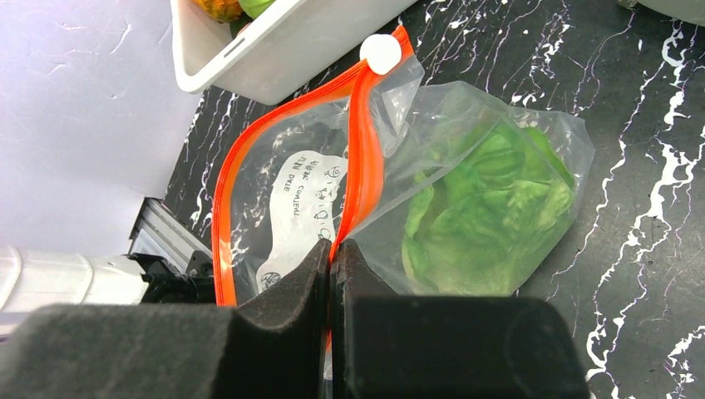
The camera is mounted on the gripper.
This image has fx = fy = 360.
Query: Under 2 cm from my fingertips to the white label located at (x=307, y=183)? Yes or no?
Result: No.
